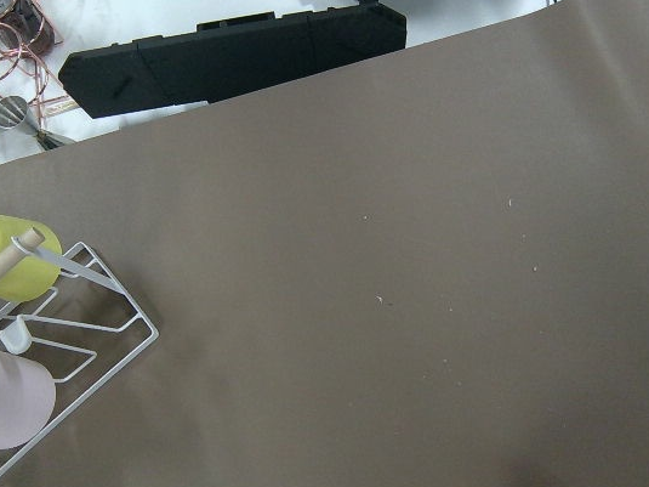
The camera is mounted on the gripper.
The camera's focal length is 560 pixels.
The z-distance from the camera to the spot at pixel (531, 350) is 54 centimetres.
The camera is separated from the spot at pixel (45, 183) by 62 centimetres.
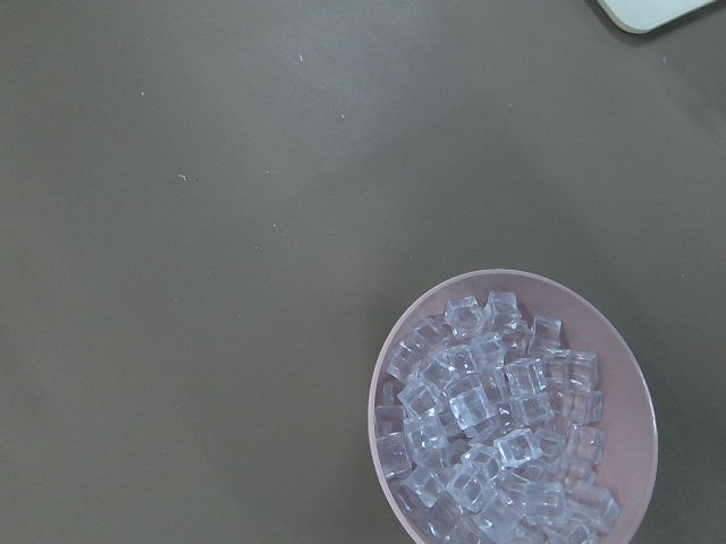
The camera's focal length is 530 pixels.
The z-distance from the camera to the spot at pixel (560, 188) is 52 centimetres.
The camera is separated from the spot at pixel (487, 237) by 48 centimetres.
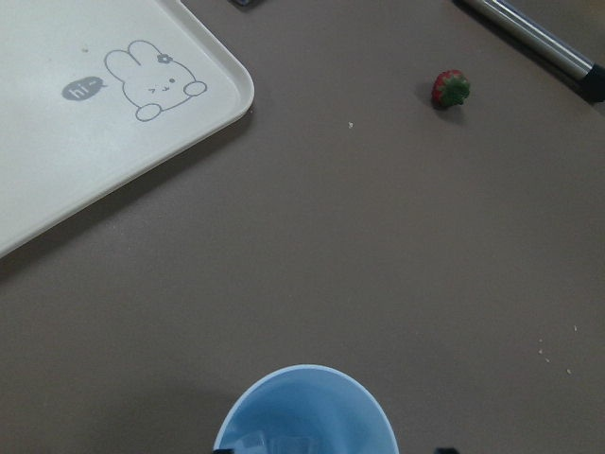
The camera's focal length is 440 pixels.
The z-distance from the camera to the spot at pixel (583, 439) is 30 centimetres.
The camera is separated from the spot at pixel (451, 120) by 40 centimetres.
